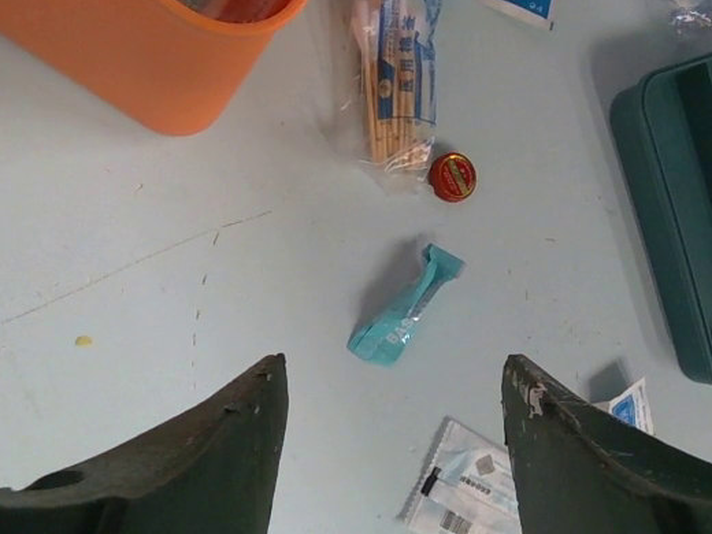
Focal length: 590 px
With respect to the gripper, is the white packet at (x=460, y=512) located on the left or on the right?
right
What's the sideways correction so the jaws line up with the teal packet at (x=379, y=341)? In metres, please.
0.007 left
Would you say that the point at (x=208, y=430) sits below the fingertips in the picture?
yes
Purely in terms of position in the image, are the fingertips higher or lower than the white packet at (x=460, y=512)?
higher
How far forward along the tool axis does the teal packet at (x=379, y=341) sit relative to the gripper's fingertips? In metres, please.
0.089
